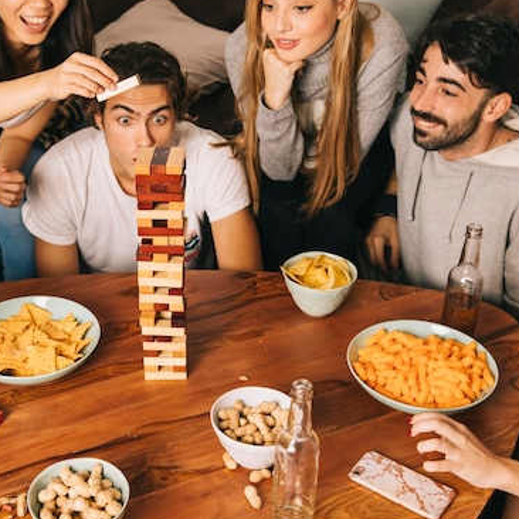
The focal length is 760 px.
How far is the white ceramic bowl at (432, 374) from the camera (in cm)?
139.6
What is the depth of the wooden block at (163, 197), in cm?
121.7
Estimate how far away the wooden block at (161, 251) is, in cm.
126.0
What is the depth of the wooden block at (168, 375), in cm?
136.5
